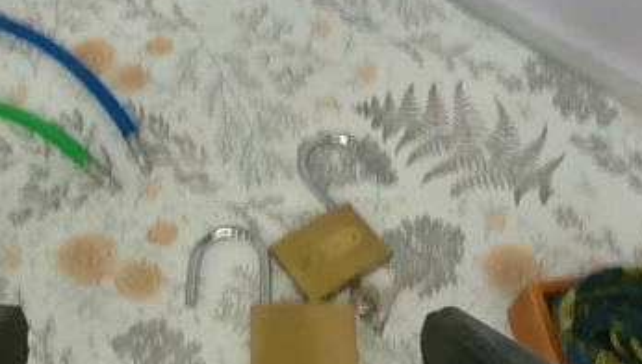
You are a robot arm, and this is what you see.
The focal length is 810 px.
| the point at <145, 324> z distance from camera | 511 millimeters |
| the point at <511, 264> camera depth | 559 millimeters |
| camera depth of the point at <52, 99> | 605 millimeters |
| the point at <97, 355> depth value | 496 millimeters |
| line length the point at <290, 327> to the point at <511, 264> | 161 millimeters |
| the point at <64, 259> distance to camera | 532 millimeters |
| lens-to-point at <281, 242> distance | 535 millimeters |
